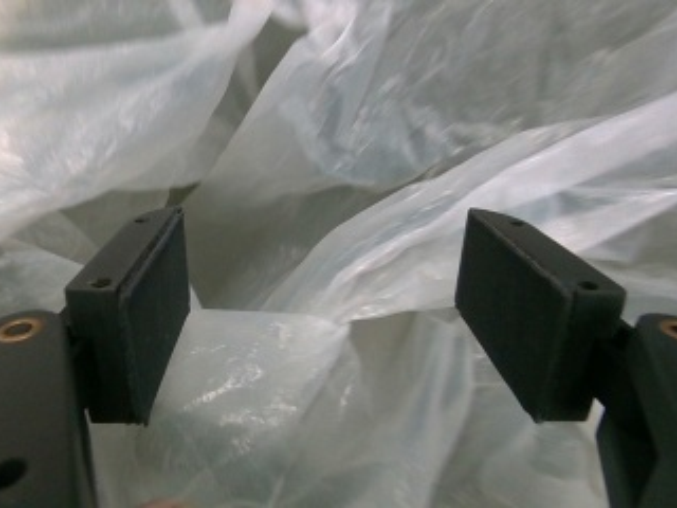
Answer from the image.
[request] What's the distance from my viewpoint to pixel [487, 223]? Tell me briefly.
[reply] 4.1 inches or so.
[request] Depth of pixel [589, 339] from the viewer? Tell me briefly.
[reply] I'd estimate 3.1 inches.
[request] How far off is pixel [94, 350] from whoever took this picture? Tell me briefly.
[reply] Close to 2.9 inches.
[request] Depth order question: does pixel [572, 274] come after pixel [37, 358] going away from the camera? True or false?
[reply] true
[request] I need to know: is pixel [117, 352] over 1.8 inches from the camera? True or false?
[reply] true
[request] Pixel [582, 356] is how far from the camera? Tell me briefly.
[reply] Around 3.2 inches.
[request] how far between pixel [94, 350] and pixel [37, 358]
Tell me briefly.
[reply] roughly 0.4 inches
